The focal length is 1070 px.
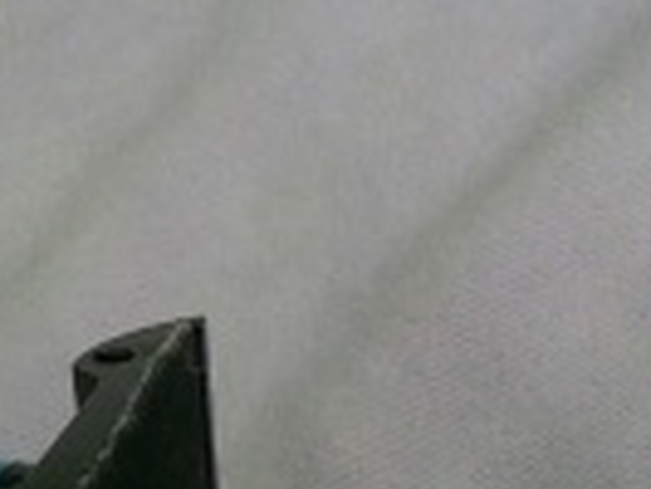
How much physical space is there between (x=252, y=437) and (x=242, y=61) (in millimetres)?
70

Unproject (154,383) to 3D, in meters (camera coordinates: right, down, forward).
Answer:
(-0.014, 0.011, 0.087)

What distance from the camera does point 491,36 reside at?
0.194 metres

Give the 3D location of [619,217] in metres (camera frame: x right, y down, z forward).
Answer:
(0.048, -0.004, 0.170)

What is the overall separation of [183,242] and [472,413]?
0.053m

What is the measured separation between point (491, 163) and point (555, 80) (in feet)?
0.077

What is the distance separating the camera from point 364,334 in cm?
15.9

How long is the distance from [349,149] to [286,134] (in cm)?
1.1

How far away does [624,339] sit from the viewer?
157mm

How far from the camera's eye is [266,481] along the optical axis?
148mm

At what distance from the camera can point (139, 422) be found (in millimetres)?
82

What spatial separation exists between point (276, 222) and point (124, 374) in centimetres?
8.5

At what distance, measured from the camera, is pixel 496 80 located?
187 mm

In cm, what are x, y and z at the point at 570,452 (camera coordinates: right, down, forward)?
(3.5, 3.0, 14.6)

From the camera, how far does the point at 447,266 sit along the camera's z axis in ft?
0.536

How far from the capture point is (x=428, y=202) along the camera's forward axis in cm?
17.1

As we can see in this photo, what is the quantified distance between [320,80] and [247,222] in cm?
3.1

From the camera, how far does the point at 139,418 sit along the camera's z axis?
0.270ft
